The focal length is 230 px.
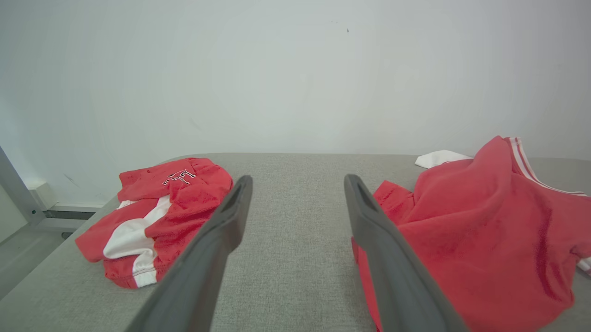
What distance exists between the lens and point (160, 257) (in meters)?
0.211

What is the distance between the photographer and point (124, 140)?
0.640 m

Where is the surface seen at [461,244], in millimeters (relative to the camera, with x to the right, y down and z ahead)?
(158, 66, 209)

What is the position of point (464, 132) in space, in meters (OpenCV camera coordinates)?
(0.479, -0.126, 0.621)

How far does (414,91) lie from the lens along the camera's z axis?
573 millimetres

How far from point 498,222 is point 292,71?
50.5 cm

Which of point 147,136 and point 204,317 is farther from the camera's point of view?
point 147,136

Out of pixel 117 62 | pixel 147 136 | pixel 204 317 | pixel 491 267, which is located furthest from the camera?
pixel 147 136

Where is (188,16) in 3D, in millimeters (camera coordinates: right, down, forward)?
(-256, -378, 504)

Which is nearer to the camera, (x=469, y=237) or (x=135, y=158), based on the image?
(x=469, y=237)

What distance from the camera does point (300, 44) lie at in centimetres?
52.9

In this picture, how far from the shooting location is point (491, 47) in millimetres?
522

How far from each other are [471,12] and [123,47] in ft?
2.777

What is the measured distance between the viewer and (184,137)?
2.085 feet

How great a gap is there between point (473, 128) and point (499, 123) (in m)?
0.073

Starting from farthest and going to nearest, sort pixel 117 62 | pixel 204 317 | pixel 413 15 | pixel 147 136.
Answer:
pixel 147 136 > pixel 117 62 > pixel 413 15 > pixel 204 317

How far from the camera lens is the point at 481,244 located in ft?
0.733

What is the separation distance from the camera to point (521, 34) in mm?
506

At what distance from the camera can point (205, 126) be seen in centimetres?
62.0

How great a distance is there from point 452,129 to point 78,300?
0.817 meters

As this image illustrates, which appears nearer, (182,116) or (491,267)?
(491,267)

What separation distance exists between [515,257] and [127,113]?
83.8cm

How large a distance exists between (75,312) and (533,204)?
0.540 m
